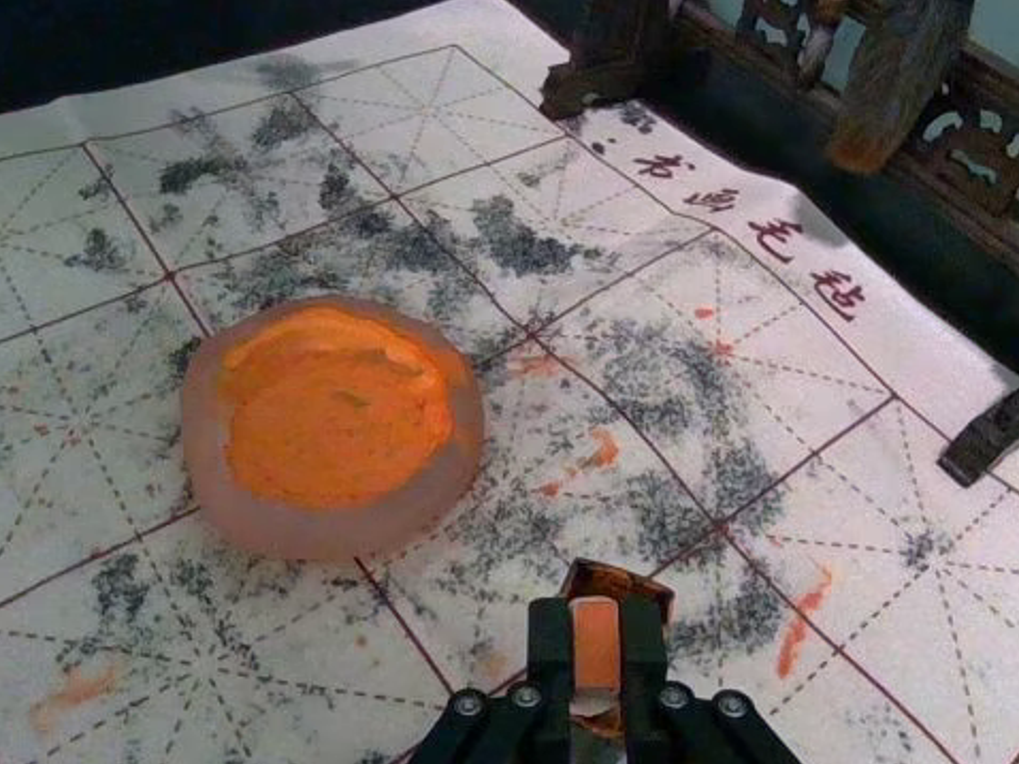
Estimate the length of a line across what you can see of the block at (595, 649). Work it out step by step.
True span ≈ 1.6 cm
Edges: (593, 598), (598, 690)
Span in pixels = √((598 - 593)² + (690 - 598)²) = 92 px
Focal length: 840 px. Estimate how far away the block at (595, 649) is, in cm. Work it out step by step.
Depth = focal length × true span / span in pixels = 840 × 1.6 / 92 = 14.6 cm
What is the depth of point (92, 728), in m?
0.212
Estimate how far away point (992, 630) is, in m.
0.252
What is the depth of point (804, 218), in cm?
36.8
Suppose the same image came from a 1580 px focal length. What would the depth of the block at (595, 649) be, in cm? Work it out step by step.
Depth = focal length × true span / span in pixels = 1580 × 1.6 / 92 = 27.5 cm
